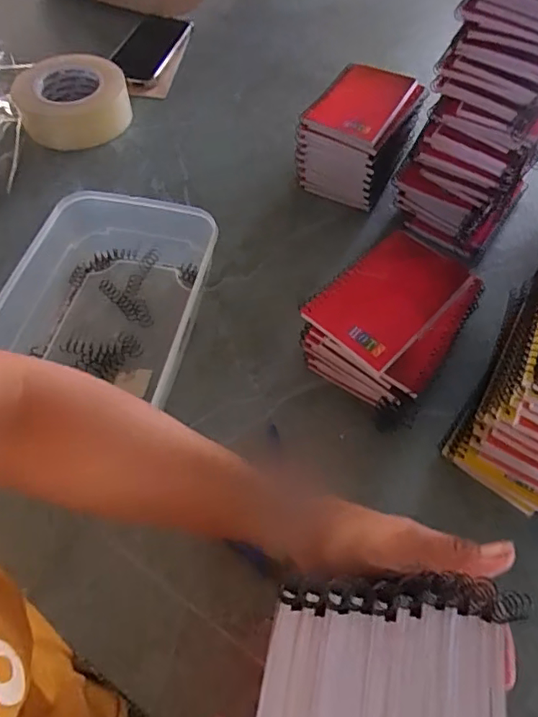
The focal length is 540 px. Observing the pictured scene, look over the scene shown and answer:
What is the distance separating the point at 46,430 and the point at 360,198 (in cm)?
44.0

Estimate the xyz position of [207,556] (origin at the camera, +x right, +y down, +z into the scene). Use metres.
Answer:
(-0.046, 0.146, 0.433)

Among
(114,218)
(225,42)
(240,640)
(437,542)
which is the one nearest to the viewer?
(437,542)

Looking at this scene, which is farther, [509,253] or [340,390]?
[509,253]

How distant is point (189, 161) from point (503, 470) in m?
0.503

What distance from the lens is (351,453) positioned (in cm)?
47.2

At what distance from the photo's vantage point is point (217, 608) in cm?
41.5

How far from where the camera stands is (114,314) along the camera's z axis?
0.529m

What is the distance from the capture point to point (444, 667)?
28.1cm

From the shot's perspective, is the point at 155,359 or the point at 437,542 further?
the point at 155,359

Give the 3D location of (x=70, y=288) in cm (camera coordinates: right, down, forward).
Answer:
(-20.0, -7.4, 55.1)

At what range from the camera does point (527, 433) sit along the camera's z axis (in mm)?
384

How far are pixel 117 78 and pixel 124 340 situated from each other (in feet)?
1.271

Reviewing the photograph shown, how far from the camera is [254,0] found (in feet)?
3.469

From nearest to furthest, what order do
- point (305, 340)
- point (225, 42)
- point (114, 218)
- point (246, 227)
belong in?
point (305, 340), point (114, 218), point (246, 227), point (225, 42)

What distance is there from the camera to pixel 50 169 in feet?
2.213

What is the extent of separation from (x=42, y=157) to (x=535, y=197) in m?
0.628

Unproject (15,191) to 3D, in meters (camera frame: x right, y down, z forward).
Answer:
(-0.314, -0.210, 0.661)

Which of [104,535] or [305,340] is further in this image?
[305,340]

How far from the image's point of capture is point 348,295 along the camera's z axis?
446 millimetres

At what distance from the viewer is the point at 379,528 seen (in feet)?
1.002

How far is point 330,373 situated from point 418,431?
91 millimetres

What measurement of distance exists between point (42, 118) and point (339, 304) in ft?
1.656
